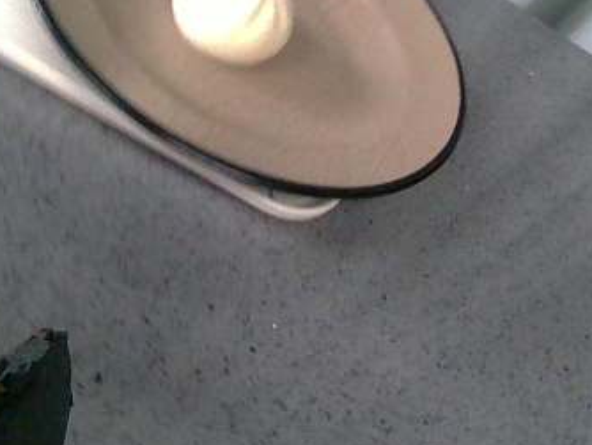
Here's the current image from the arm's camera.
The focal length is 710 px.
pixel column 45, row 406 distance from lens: 9 centimeters
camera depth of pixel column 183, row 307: 28 centimeters
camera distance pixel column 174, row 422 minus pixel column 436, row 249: -12 centimeters
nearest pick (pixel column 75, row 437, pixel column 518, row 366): pixel column 75, row 437
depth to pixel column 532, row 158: 46 centimeters
